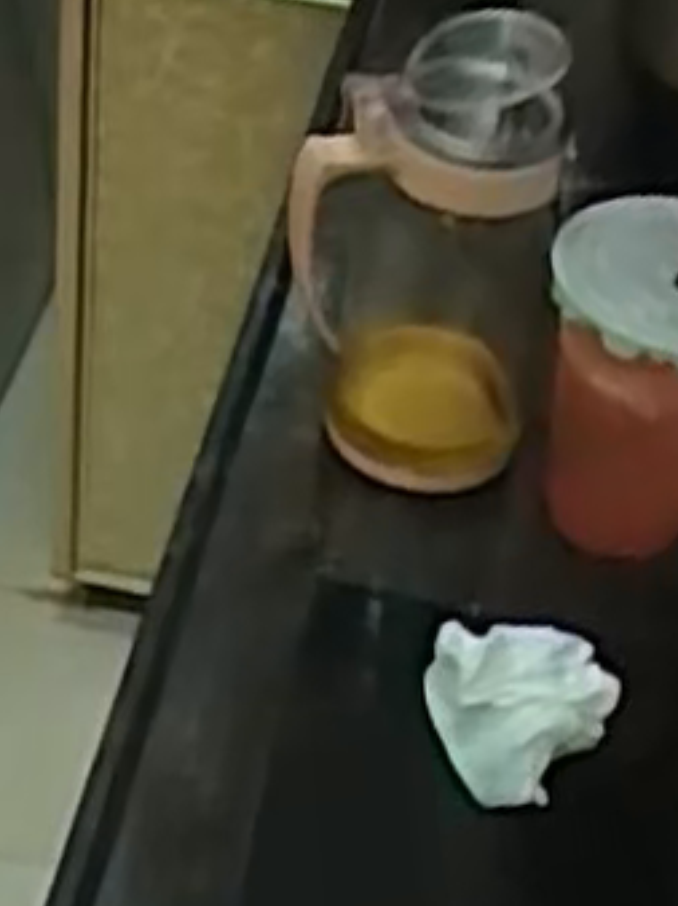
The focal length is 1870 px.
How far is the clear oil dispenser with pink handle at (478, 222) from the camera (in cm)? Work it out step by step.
Edge pixels: (467, 10), (397, 491)
Real span ≈ 18.7 cm
Apparent span = √((467 − 397)² + (491 − 10)²) = 486 px
Distance from the camera = focal length × real span / apparent span = 1870 × 18.7 / 486 = 72.0 cm
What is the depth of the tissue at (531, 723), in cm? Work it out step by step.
Edge pixels: (423, 697), (620, 697)
Real span ≈ 6.8 cm
Apparent span = 620 − 423 = 197 px
Distance from the camera = focal length × real span / apparent span = 1870 × 6.8 / 197 = 64.5 cm
